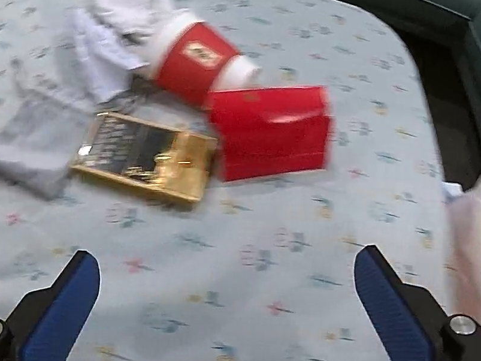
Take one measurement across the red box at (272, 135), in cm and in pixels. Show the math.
Physical span ≈ 6.7 cm
Edges: (266, 88), (277, 174)
Span in pixels = √((277 - 266)² + (174 - 88)²) = 87 px
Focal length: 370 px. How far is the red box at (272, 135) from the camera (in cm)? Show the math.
Distance = focal length · physical span / span in pixels = 370 · 6.7 / 87 = 28.5 cm
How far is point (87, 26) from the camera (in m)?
0.307
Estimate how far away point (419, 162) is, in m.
0.314
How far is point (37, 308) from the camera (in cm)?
7.8
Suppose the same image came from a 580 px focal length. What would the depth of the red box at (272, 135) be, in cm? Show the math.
Distance = focal length · physical span / span in pixels = 580 · 6.7 / 87 = 44.7 cm
